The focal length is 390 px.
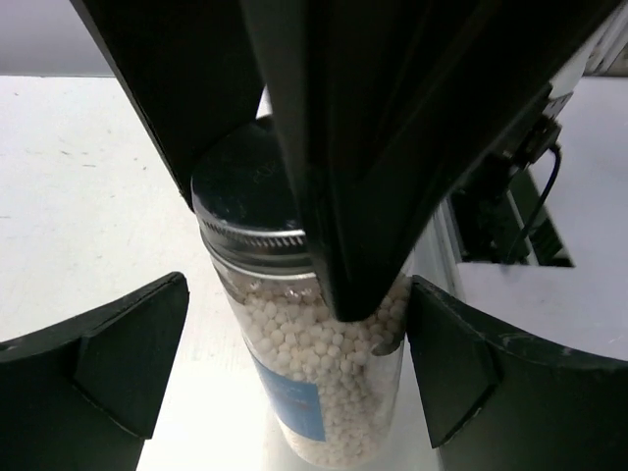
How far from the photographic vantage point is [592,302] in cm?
36.7

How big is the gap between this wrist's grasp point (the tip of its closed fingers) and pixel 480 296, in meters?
0.28

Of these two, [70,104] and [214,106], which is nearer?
[214,106]

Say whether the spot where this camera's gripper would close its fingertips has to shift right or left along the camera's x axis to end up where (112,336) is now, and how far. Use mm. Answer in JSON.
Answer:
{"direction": "left", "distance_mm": 42}

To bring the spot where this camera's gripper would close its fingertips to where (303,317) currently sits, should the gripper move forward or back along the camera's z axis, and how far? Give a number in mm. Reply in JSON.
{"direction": "back", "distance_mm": 53}

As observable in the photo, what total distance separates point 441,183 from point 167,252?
0.36 meters

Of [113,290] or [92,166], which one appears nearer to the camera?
[113,290]

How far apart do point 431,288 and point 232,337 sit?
0.25m

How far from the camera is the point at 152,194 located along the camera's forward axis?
439 millimetres

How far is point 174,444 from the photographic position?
29.1 cm

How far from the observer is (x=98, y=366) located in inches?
3.47

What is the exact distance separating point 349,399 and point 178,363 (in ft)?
0.80

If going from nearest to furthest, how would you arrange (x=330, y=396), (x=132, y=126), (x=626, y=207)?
1. (x=330, y=396)
2. (x=626, y=207)
3. (x=132, y=126)

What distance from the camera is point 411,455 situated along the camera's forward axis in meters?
0.29

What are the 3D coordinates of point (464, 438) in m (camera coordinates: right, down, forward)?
(0.037, 0.046, 0.089)

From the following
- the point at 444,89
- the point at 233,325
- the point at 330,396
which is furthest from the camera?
the point at 233,325

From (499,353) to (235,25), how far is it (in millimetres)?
97

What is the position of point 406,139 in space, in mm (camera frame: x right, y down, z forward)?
(16, -16, 61)

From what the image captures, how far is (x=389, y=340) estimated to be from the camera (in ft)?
0.38

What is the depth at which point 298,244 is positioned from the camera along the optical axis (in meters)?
0.08

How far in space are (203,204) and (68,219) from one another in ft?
1.33

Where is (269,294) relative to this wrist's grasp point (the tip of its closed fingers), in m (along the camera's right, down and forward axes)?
(-0.003, -0.004, -0.058)

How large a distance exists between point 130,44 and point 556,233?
1.521 feet

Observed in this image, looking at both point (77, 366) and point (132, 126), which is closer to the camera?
point (77, 366)

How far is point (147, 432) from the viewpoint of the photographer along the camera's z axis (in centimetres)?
11.4

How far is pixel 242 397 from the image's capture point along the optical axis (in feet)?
1.02

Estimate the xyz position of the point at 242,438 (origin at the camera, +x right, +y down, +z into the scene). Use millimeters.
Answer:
(-49, 153, 295)
